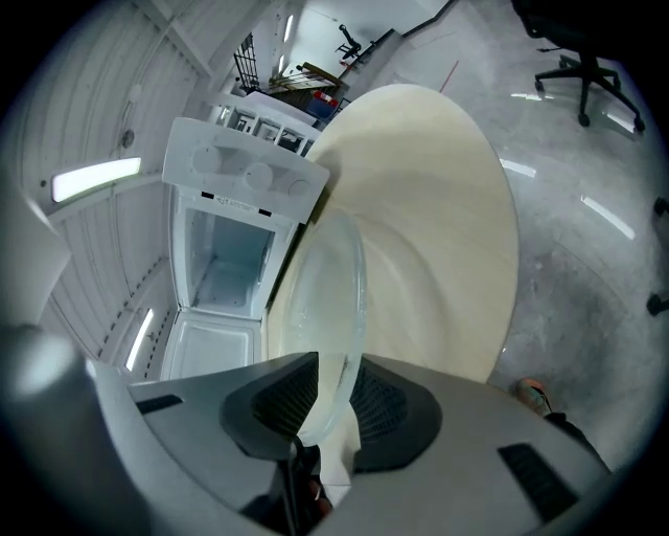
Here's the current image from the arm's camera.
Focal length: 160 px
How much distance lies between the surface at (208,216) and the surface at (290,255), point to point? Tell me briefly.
About 29.6cm apart.
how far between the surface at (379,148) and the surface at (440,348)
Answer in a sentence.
I get 22.1cm.
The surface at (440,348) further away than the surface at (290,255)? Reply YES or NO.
NO.
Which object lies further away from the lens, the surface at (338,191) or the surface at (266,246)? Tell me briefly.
the surface at (266,246)
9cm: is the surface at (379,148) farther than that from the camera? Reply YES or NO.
YES.
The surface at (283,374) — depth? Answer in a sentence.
The camera is 7.0cm from the surface at (283,374).
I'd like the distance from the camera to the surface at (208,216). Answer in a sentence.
It's 37.8cm away.
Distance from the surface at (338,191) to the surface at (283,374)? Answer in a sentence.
They're about 24.1cm apart.
